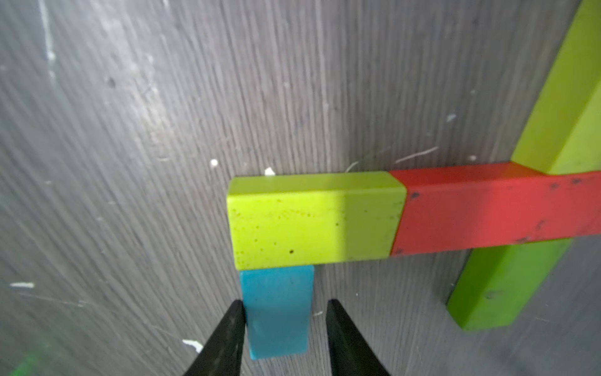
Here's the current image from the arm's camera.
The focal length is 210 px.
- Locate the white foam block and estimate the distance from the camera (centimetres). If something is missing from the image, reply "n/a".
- n/a
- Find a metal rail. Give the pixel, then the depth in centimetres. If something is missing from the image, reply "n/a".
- n/a
- please estimate depth for the teal block
I need it in centimetres. If something is missing from the image, reply "n/a".
- 8.8 cm
- What's nearer the camera in this picture, the spot at pixel 488,293 or the spot at pixel 513,52?
- the spot at pixel 513,52
- At which pixel can you see a red block, and how far away, in centimetres? If something is missing from the image, reply "n/a".
- 487,208, 7.6 cm
